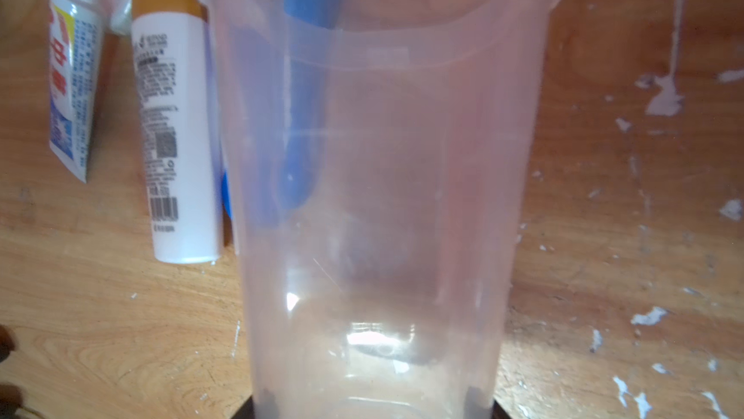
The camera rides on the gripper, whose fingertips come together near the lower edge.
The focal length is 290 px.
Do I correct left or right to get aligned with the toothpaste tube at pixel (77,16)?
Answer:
I'm going with left.
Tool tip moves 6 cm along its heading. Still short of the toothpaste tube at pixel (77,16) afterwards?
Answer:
yes
